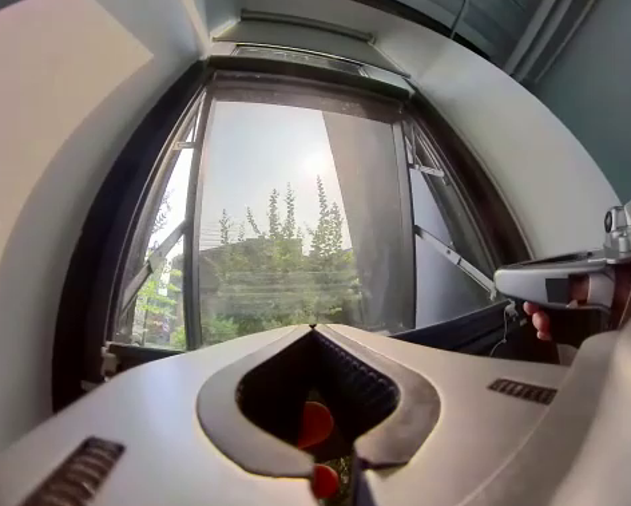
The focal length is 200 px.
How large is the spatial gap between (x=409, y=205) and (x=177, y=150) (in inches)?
26.68

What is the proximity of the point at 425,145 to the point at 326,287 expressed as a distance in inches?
21.04

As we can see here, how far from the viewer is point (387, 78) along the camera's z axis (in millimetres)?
527

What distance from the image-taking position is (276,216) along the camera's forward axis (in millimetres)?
546

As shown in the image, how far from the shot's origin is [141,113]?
219mm

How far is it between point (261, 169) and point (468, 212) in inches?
21.86

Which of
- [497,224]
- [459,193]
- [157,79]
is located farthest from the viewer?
[459,193]

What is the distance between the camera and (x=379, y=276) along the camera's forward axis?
0.638 m

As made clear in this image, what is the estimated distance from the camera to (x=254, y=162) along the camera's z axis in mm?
522

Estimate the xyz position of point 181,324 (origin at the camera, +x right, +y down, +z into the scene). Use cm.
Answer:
(-34.2, 19.2, 45.6)

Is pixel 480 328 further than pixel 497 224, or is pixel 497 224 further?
pixel 497 224

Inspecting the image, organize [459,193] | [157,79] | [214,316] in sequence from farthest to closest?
[214,316], [459,193], [157,79]

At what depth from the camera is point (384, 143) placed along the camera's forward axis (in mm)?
634

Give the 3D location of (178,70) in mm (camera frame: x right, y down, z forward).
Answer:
(-312, -397, 286)

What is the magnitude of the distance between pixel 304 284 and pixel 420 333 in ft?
1.228

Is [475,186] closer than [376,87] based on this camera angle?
Yes

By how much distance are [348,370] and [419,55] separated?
3.180ft

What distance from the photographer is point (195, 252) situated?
0.477 m

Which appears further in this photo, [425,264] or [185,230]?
[425,264]

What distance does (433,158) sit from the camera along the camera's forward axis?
19.79 inches

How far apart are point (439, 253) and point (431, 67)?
0.646m

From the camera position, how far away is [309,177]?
1.860 ft

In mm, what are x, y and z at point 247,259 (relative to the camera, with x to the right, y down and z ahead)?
(-182, 18, 531)
